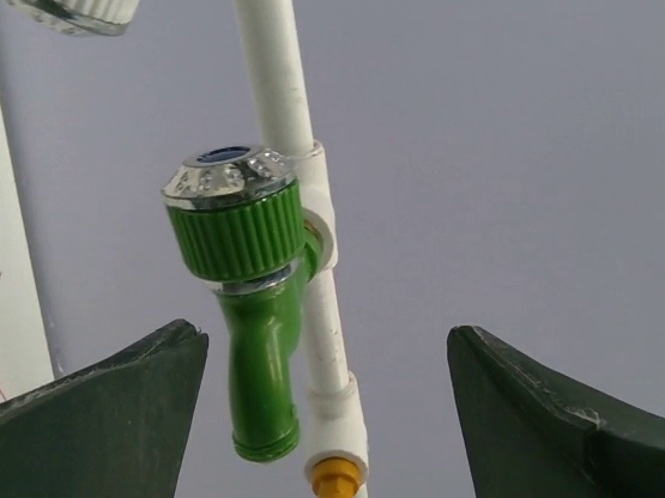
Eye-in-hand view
please estimate depth for point (253, 198)
1) 3.1 centimeters 2) 14.0 centimeters 3) 1.5 centimeters 4) 6.6 centimeters
Answer:
2) 14.0 centimeters
For point (533, 424) and point (479, 390), which is farther from the camera?
1) point (533, 424) 2) point (479, 390)
Answer:
2) point (479, 390)
Quick one: depth of point (173, 77)?
1) 66.1 centimeters 2) 14.0 centimeters 3) 30.4 centimeters 4) 6.4 centimeters
Answer:
1) 66.1 centimeters
What is the Euclidean distance between point (533, 424) and point (253, 198)?
1) 8.9 centimeters 2) 5.5 centimeters
Answer:
1) 8.9 centimeters
How far is point (499, 284) from me, looking through this camera?
1) 16.3 centimeters 2) 8.1 centimeters 3) 65.9 centimeters 4) 32.8 centimeters
Answer:
3) 65.9 centimeters
What is the distance between the camera and point (52, 87)?
1) 40.2 centimeters 2) 24.6 centimeters 3) 65.6 centimeters 4) 15.1 centimeters
Answer:
3) 65.6 centimeters
9.4 centimeters: is point (264, 265) farther than that from the camera?
1) Yes 2) No
Answer:
1) Yes
